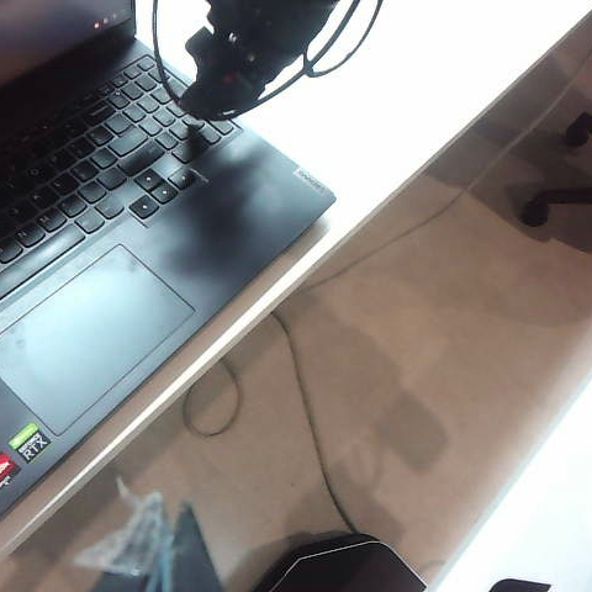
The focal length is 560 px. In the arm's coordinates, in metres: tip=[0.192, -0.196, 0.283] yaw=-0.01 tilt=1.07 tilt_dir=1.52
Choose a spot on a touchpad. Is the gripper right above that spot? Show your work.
Touchpad: pixel (83, 333)
Spot straight below the gripper: below the image
Gap right in the image ≈ -0.063 m
Gap up in the image ≈ 0.155 m
Image right, in the arm's axes = (cos(yaw), sin(yaw)) = (cos(-0.01), sin(-0.01)) = (1.000, -0.010)
Image up, in the arm's axes = (-sin(yaw), cos(yaw)) = (0.010, 1.000)
Move = gap right × image right + gap up × image up = -0.063 × (1.000, -0.010) + 0.155 × (0.010, 1.000) = (-0.061, 0.156) m
New position = tip + move = (0.192, -0.196) + (-0.061, 0.156) = (0.131, -0.040) m
Length of the move = √((-0.061)² + 0.156²) = 0.168 m
Lined up (within 0.02 m)? 0.168 ≥ 0.02, so no
